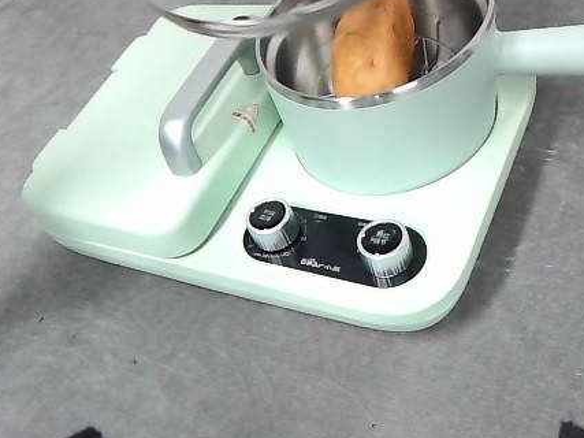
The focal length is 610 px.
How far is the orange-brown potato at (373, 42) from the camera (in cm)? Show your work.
Real size ≈ 5.3 cm
Opposite edges: (335, 42), (413, 42)
Apparent size = 413 - 335 = 78 px
Depth = focal length × real size / apparent size = 610 × 5.3 / 78 = 41.4 cm
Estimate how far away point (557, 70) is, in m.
0.387
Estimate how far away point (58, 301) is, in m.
0.533
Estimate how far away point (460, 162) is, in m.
0.425
